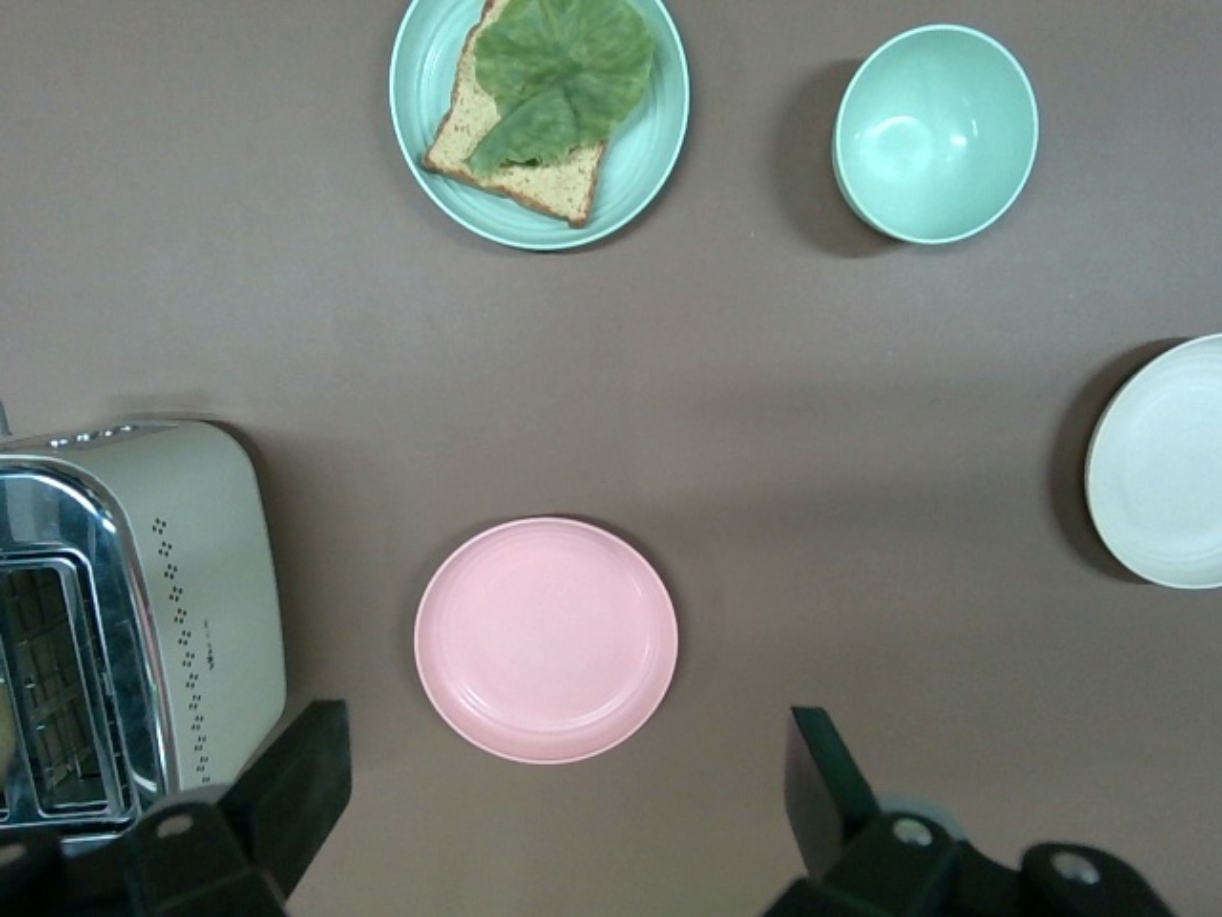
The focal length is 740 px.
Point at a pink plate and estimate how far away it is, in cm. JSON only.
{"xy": [545, 621], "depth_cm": 57.5}
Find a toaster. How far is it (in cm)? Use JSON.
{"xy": [142, 648], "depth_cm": 38.5}
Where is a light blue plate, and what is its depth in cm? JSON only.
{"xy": [646, 144], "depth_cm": 50.8}
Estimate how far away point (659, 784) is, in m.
0.608
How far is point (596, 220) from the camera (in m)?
0.514
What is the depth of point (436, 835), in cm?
60.7
